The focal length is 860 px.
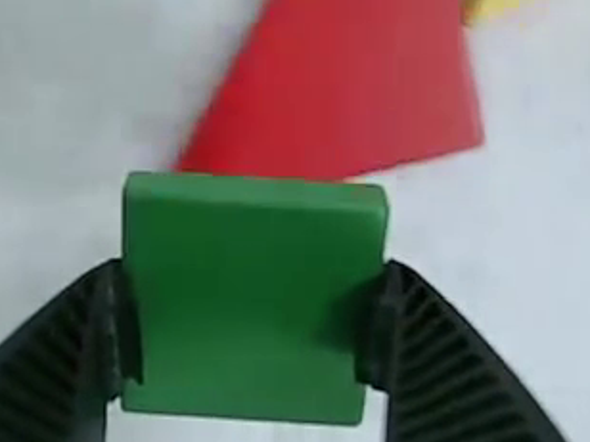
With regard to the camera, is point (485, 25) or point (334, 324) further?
point (485, 25)

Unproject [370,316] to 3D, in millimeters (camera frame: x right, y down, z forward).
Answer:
(11, 14, 127)

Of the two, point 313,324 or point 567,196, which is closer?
point 313,324

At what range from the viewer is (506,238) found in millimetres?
182

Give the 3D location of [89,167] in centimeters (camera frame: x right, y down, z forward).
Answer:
(-4.2, -1.1, 17.3)

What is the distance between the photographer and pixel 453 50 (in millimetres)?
158

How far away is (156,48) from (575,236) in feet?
0.309

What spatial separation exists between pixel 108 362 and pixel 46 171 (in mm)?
71

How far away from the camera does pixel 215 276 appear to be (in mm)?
127

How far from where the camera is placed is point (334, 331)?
0.131m

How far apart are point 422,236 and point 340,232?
61mm

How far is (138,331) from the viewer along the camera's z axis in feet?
0.430

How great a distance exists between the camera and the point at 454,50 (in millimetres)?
158

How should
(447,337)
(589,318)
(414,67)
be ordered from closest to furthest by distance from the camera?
(447,337) → (414,67) → (589,318)

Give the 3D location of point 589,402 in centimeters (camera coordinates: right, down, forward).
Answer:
(6.6, 4.1, 19.9)

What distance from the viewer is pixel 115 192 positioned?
0.176 meters

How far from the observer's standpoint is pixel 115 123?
17.0cm

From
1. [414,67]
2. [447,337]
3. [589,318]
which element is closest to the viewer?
[447,337]

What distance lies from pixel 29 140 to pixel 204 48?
0.131 ft

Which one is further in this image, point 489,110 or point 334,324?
point 489,110

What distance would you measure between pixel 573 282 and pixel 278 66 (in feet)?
0.260

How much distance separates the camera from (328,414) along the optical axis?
0.139m

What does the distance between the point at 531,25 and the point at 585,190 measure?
0.037 m
